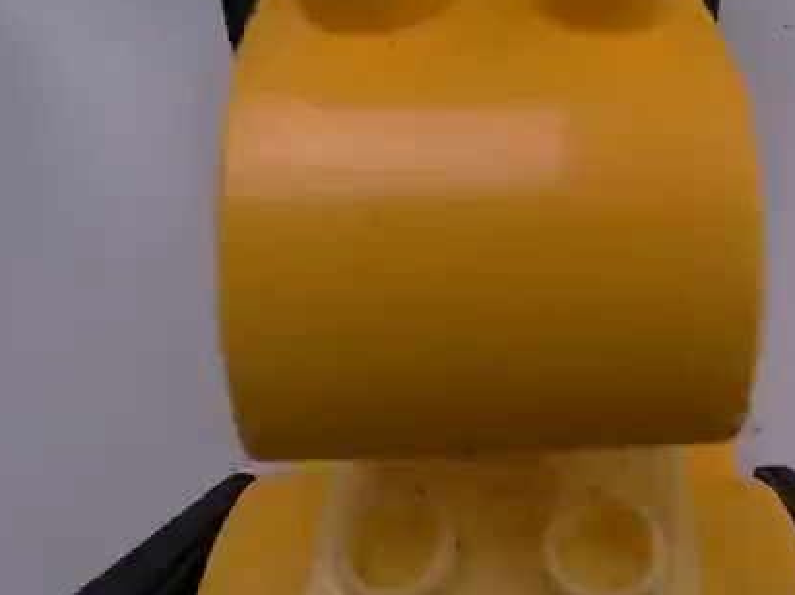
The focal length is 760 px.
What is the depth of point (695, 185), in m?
0.05
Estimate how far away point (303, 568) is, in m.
0.07
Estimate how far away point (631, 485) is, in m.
0.07
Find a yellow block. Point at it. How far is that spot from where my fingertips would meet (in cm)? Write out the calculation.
Where the fingertips would meet: pixel (516, 514), depth ≈ 9.5 cm
Yellow block: pixel (493, 208), depth ≈ 4.7 cm
Ahead = object depth - fingertip depth = 4.7 - 9.5 = -4.8 cm
Right of the fingertips ≈ -0.2 cm
Down from the fingertips ≈ -3.7 cm
Total distance = √(ahead² + right² + down²) = √((-4.8)² + (-0.2)² + (-3.7)²) = 6.1 cm
